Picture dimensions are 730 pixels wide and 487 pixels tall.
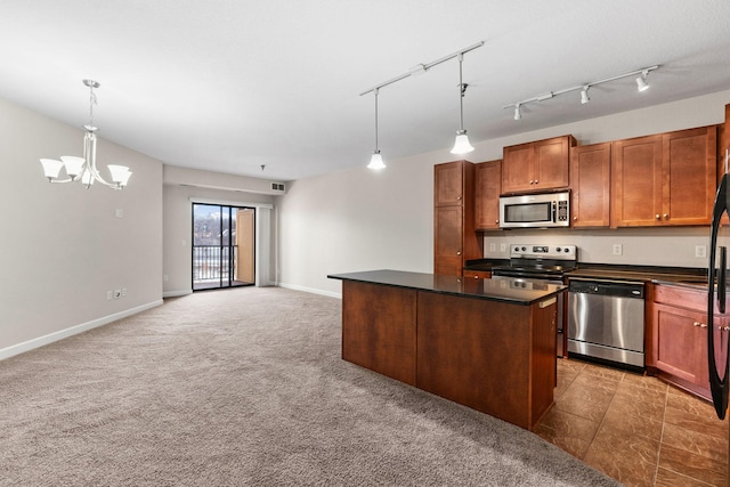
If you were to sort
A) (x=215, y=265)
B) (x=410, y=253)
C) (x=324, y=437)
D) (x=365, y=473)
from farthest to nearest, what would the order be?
(x=215, y=265) > (x=410, y=253) > (x=324, y=437) > (x=365, y=473)

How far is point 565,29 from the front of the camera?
2.17 meters

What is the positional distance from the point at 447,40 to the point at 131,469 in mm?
3250

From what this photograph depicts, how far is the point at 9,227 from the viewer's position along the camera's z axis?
3318mm

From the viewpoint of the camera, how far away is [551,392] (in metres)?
2.49

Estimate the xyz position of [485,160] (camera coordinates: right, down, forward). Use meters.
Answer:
(1.71, -1.18, 4.67)

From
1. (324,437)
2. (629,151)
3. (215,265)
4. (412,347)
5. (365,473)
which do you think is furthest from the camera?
(215,265)

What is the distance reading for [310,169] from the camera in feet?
21.9

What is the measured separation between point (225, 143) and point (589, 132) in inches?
188

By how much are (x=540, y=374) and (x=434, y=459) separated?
0.97 metres

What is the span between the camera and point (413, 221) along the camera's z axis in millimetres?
5527

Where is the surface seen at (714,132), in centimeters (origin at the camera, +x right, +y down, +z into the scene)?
(308, -98, 290)

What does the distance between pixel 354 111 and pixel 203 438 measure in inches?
126

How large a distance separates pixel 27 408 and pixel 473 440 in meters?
3.11

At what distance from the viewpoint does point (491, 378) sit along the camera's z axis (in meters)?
2.30

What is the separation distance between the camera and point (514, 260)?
437cm

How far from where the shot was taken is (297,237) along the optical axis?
7.89 metres

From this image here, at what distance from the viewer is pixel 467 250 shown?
4434mm

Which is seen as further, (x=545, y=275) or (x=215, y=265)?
(x=215, y=265)

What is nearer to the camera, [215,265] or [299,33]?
[299,33]

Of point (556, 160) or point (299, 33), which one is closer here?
point (299, 33)

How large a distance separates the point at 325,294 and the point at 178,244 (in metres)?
3.29

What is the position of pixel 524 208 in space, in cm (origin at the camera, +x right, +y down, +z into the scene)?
(195, -43, 402)
